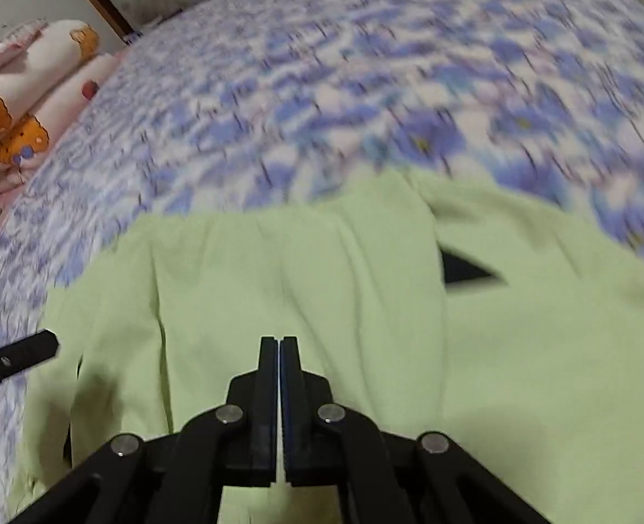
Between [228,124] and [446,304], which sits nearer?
[446,304]

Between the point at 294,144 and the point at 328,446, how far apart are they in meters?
0.270

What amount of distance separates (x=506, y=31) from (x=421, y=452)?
0.443 metres

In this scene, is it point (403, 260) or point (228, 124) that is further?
point (228, 124)

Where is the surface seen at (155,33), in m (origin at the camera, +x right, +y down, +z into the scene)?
(-0.617, -0.902, 0.965)

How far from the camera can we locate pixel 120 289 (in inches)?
9.38

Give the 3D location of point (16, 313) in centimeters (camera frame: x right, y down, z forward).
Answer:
(-48.1, 8.6, 36.5)

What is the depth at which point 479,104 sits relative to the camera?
0.808 ft

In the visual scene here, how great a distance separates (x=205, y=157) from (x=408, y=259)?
10.43 inches

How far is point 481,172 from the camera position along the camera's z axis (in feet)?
0.711

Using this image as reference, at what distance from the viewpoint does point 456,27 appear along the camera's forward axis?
1.065 feet

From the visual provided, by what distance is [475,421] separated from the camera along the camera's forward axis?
0.151 m

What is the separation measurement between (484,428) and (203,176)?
1.078ft

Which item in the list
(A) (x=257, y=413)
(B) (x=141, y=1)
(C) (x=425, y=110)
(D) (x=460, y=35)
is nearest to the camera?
(A) (x=257, y=413)

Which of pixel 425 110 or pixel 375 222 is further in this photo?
pixel 425 110

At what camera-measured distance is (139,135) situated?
465 millimetres

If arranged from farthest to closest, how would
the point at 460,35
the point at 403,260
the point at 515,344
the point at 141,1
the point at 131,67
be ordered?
the point at 141,1
the point at 131,67
the point at 460,35
the point at 403,260
the point at 515,344

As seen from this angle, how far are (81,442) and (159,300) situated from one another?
5.35 inches

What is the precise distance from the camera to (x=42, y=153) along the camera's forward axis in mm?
724

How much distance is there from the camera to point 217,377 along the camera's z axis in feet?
0.629

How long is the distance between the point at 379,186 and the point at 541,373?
0.152 metres

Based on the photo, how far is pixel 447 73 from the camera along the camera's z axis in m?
0.279

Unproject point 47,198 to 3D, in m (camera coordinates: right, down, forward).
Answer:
(-0.565, -0.134, 0.518)
